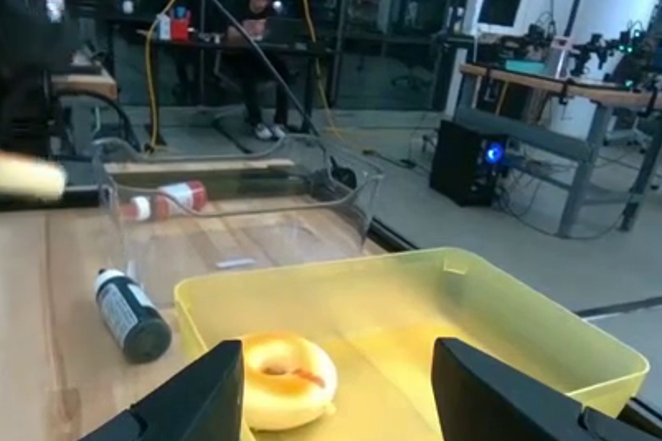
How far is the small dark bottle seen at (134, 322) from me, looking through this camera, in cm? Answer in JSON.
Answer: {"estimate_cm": 37}
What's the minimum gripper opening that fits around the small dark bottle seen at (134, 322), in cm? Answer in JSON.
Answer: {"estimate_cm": 4}
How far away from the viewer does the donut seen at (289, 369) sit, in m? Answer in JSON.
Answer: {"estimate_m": 0.36}
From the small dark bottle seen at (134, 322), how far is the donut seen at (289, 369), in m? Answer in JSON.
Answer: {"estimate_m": 0.11}
